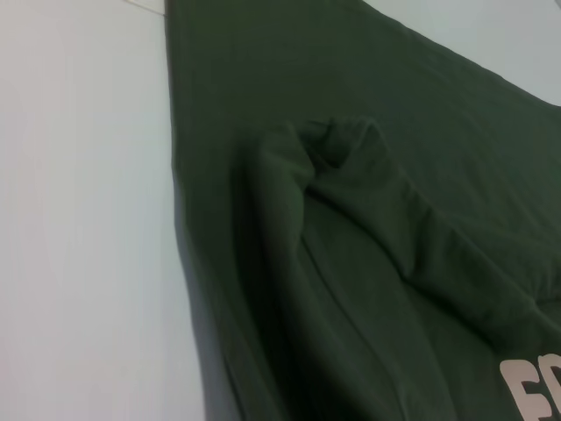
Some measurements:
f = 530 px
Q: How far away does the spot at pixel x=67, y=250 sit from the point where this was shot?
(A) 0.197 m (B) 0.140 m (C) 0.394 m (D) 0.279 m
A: (A) 0.197 m
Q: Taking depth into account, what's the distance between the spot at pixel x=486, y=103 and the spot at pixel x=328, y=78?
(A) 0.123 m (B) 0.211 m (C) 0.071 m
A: (B) 0.211 m
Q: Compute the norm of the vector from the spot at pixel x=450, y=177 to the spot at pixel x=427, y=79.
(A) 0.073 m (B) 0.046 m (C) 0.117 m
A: (C) 0.117 m
